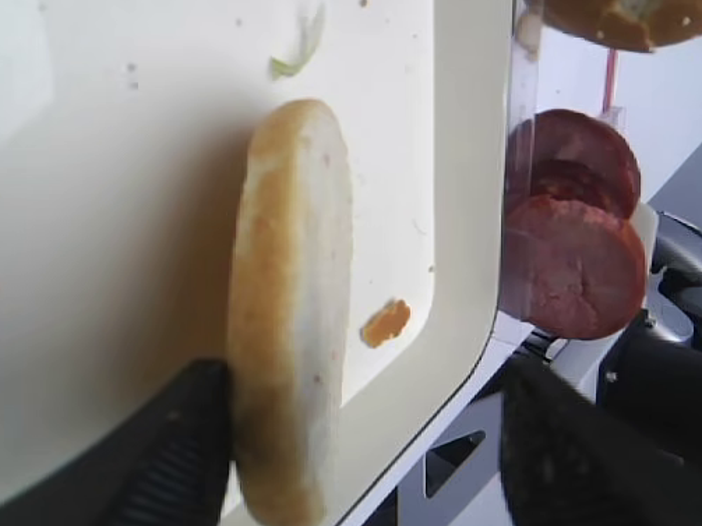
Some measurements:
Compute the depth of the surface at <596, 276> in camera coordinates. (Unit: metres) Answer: About 0.260m.
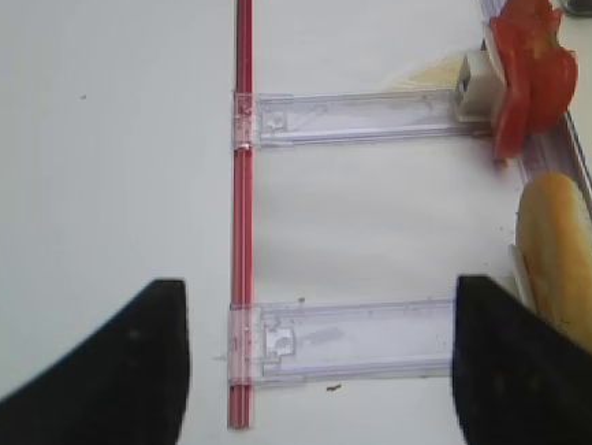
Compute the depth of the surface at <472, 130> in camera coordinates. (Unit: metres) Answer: About 0.390m.
